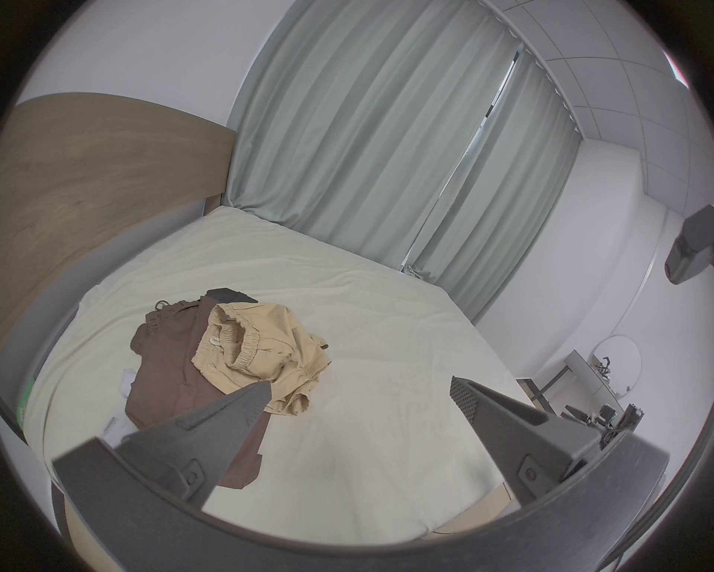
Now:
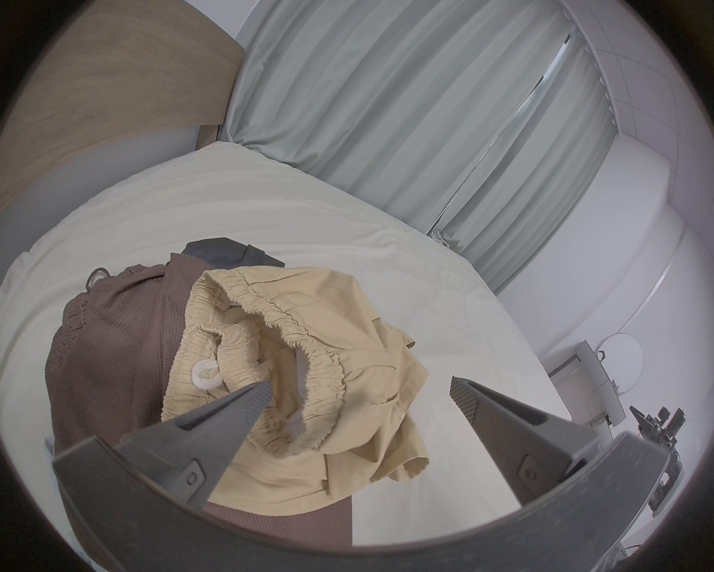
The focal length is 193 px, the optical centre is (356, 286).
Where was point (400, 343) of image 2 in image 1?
[315, 344]
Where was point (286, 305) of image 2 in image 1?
[250, 320]
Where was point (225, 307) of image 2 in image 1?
[224, 319]
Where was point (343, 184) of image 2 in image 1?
[321, 235]
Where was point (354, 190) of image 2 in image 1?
[331, 239]
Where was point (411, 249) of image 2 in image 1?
[371, 285]
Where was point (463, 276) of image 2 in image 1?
[428, 303]
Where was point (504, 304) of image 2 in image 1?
[489, 325]
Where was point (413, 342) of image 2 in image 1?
[326, 345]
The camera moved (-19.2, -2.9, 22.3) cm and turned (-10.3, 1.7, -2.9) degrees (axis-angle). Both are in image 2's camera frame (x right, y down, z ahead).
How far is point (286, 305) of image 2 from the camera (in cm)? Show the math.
Match in image 1: (250, 320)
Lens distortion: too large to triangulate
Depth ≈ 16.3 cm
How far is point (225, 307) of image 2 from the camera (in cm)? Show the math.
Match in image 1: (224, 319)
Lens distortion: too large to triangulate
Depth ≈ 16.7 cm
